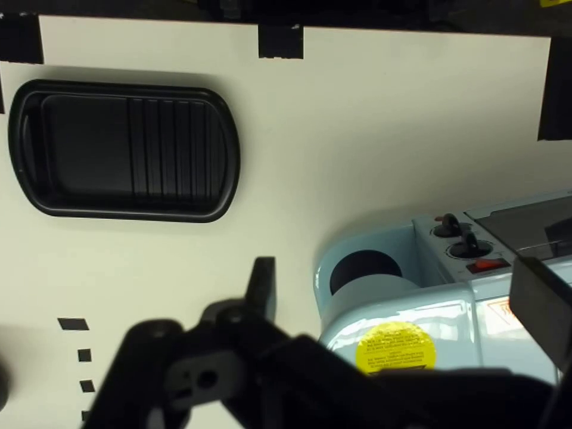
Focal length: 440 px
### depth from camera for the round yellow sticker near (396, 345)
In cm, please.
About 35.0 centimetres.

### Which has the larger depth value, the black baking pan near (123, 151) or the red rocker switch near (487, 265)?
The black baking pan.

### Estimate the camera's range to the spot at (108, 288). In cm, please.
About 59.1 centimetres.

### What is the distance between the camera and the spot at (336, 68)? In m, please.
About 0.493 metres.

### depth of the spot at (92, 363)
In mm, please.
About 627 millimetres.

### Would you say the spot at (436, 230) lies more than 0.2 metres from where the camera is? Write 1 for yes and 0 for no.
1

